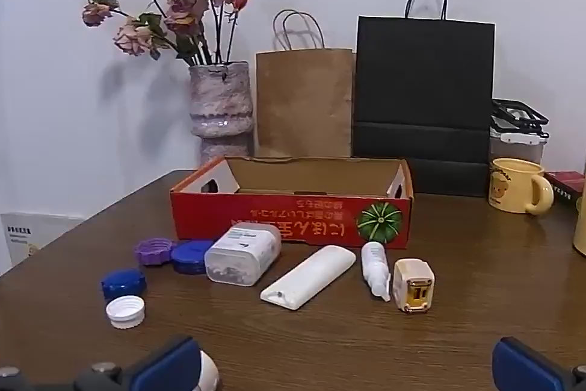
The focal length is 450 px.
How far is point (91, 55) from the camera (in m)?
0.954
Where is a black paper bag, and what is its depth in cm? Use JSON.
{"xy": [425, 75], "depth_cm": 77.4}
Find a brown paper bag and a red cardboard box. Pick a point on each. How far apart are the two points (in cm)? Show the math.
Brown paper bag: pixel (305, 88), depth: about 86.0 cm
Red cardboard box: pixel (348, 203), depth: about 57.3 cm
Offset in the image plane: about 26.5 cm
Depth offset = 86.0 - 57.3 = 28.7 cm
Total distance = sqrt(offset in the image plane^2 + depth offset^2) = sqrt(26.5^2 + 28.7^2) = 39.1 cm
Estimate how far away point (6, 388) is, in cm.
6.6
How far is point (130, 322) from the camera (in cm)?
40.2
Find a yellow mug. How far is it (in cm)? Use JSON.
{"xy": [519, 181], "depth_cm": 72.7}
